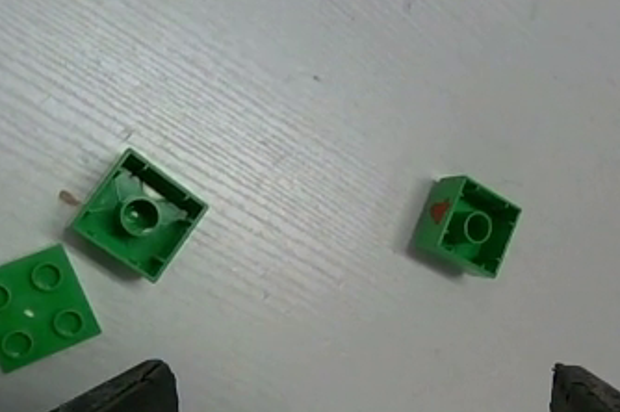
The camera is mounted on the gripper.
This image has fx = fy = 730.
- Side of the small green brick at (x=32, y=310) with respect to the end effector: left or right?
Options: right | left
- left
